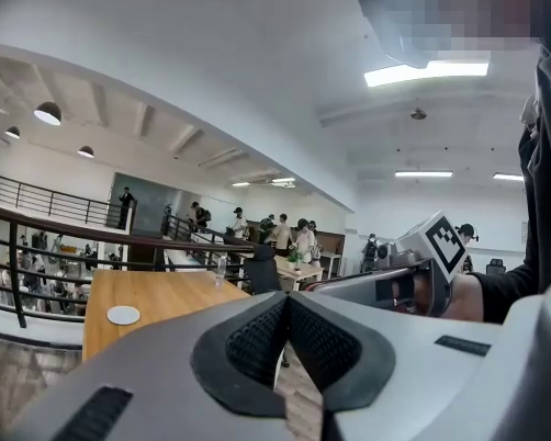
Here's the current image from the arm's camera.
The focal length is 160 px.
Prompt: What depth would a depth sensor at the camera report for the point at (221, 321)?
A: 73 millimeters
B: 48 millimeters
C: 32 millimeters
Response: A

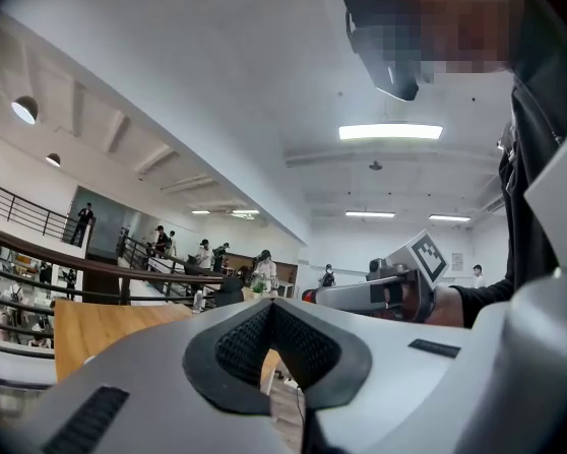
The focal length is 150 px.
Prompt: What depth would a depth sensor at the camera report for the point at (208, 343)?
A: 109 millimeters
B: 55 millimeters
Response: B

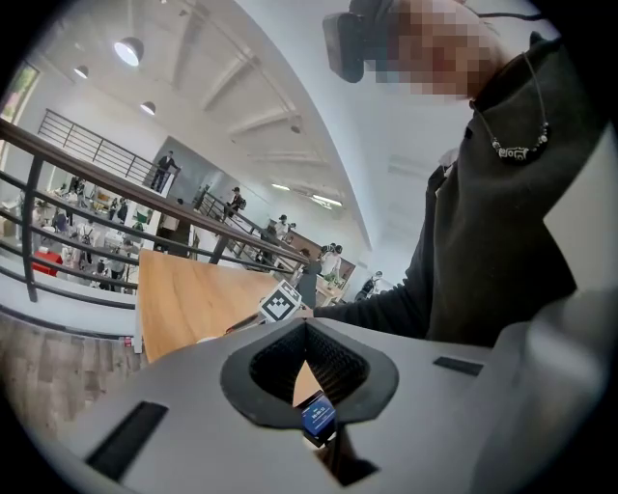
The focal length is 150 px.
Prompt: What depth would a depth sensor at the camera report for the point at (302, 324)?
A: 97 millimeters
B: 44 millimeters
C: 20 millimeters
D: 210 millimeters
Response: A

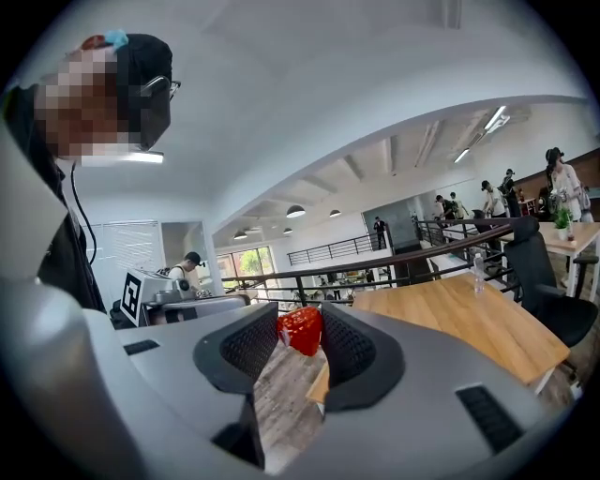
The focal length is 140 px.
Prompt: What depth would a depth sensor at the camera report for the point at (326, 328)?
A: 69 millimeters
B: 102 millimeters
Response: B

